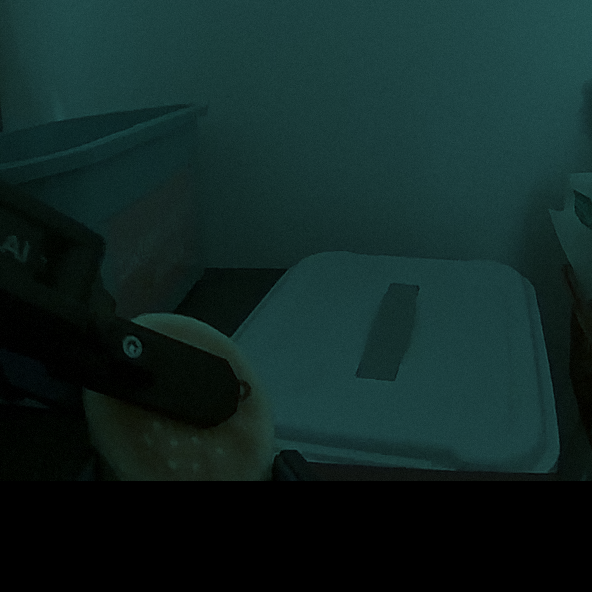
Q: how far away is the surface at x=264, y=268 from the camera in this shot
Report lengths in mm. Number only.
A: 579
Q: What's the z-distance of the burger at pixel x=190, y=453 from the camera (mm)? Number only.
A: 125
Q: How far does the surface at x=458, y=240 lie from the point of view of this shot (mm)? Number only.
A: 530
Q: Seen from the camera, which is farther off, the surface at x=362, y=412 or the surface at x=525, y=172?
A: surface at x=525, y=172
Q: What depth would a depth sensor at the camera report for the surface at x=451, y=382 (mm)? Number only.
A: 315
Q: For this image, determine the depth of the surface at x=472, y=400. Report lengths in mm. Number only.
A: 297
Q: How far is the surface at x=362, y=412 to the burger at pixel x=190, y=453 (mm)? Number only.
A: 180
